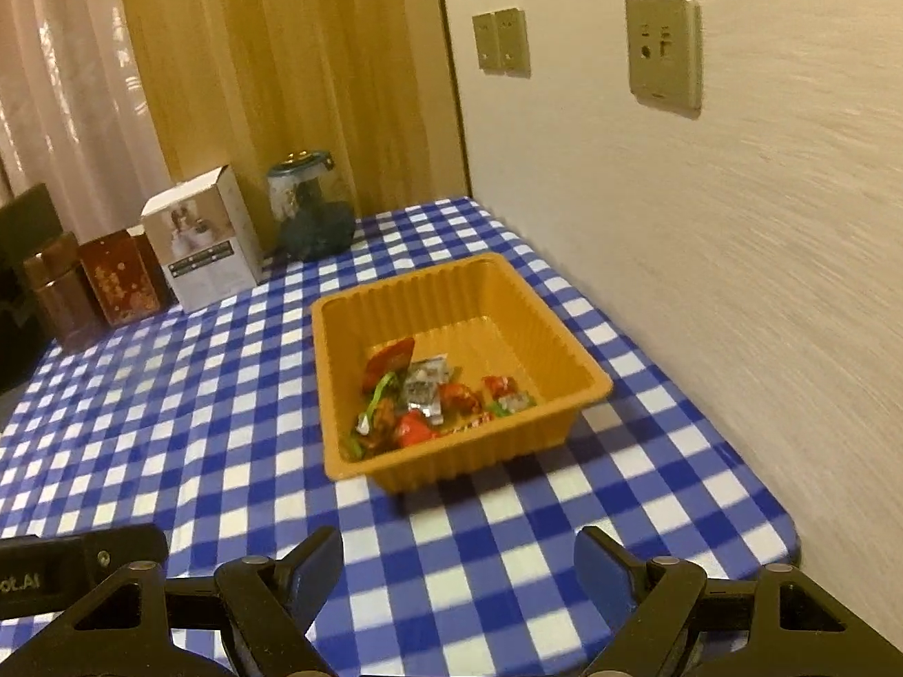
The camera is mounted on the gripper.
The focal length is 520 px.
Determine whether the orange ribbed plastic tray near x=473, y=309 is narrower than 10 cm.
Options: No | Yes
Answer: No
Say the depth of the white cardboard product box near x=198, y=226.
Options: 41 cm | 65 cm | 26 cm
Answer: 65 cm
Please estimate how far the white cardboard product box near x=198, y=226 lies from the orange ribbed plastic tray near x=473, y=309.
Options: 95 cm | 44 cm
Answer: 44 cm
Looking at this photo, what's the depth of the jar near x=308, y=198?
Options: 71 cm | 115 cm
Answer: 71 cm
